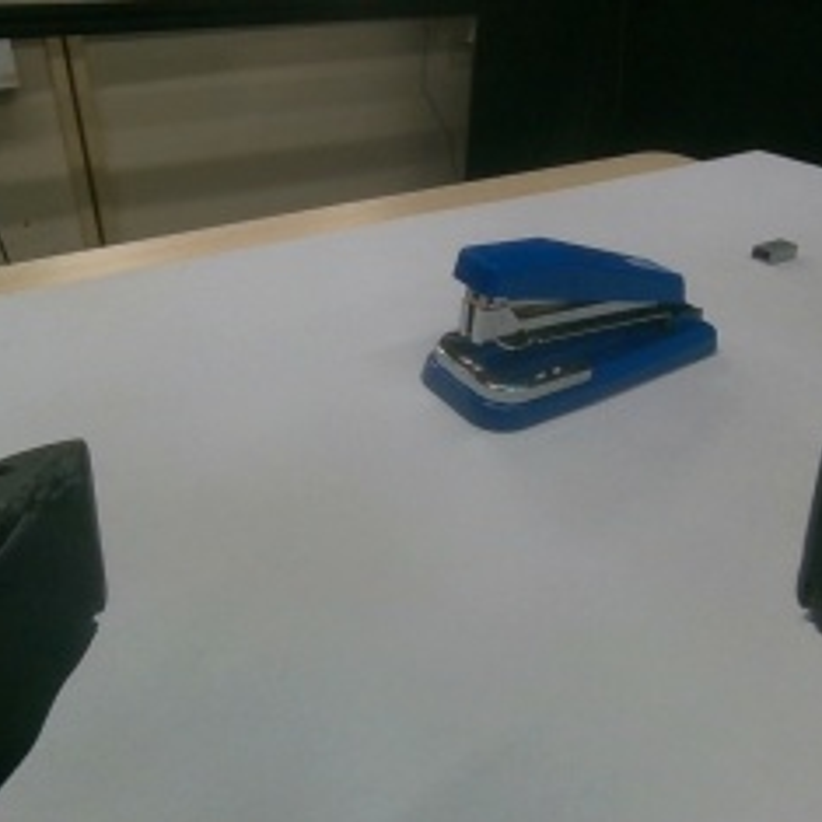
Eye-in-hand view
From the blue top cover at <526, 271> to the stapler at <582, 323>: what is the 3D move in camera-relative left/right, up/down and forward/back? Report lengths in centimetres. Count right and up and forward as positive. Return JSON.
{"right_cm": 3.0, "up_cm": -1.5, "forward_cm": 3.4}
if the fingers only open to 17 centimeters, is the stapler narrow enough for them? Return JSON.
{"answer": true}
